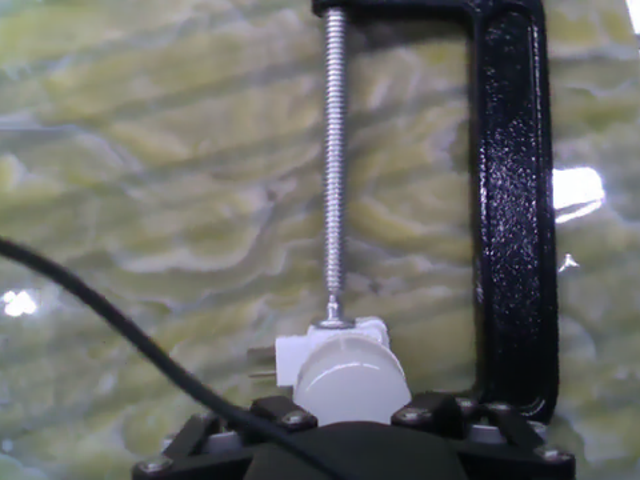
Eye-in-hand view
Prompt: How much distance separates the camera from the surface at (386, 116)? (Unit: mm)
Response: 354 mm

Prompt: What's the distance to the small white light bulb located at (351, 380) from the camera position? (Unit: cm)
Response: 23 cm

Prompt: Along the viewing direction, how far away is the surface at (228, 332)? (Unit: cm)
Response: 36 cm

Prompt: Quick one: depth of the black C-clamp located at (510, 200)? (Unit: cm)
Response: 34 cm

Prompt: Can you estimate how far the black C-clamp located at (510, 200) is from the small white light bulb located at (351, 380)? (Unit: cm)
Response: 16 cm

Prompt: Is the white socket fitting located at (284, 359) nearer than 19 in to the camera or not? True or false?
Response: true

